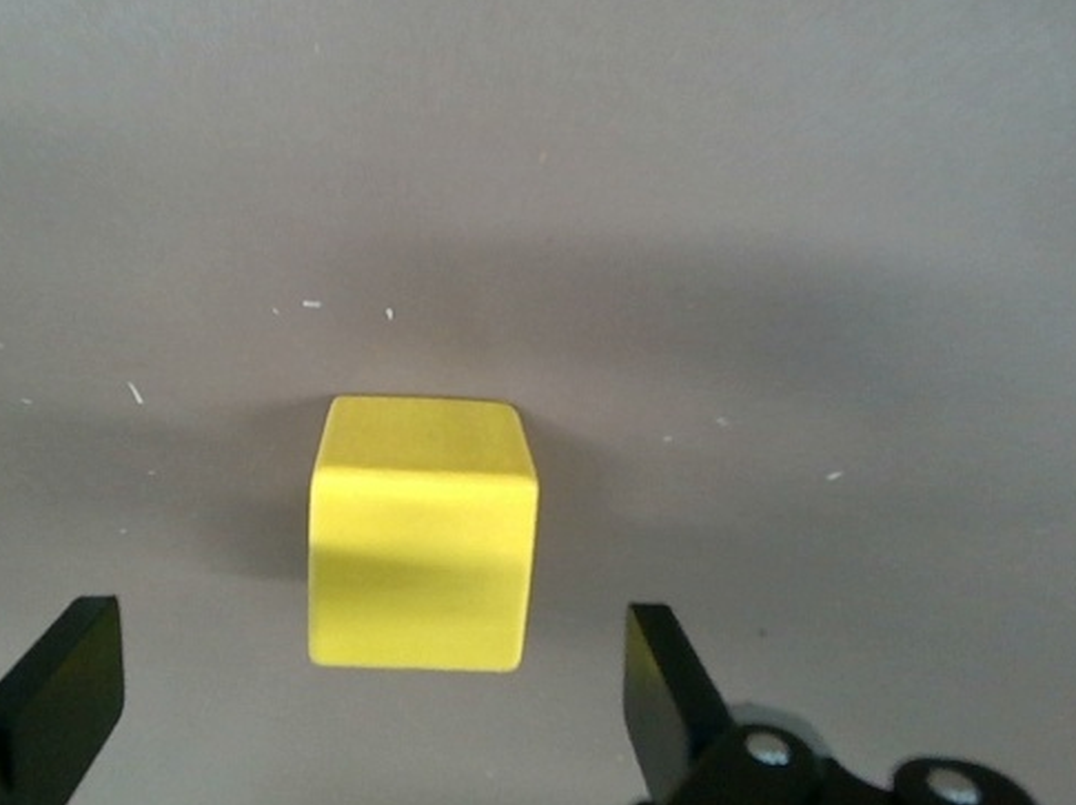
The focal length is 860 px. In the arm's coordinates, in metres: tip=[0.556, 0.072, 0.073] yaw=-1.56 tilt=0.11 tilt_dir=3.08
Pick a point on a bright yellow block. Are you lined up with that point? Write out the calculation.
Bright yellow block: pixel (424, 480)
Where the gripper would land: (389, 550)
Offset right in the picture: about 0.008 m
Offset up in the picture: about 0.015 m
Picture right, in the arm's axes = (cos(yaw), sin(yaw)) = (cos(-1.56), sin(-1.56)) = (0.011, -1.000)
Picture up, in the arm's axes = (-sin(yaw), cos(yaw)) = (1.000, 0.011)
Move = offset right * picture right + offset up * picture up = 0.008 * (0.011, -1.000) + 0.015 * (1.000, 0.011) = (0.015, -0.008) m
Target = tip + move = (0.556, 0.072) + (0.015, -0.008) = (0.571, 0.064) m
Distance to move = sqrt(0.015^2 + (-0.008)^2) = 0.017 m
Lined up (within 0.02 m)? 0.017 < 0.02, so yes
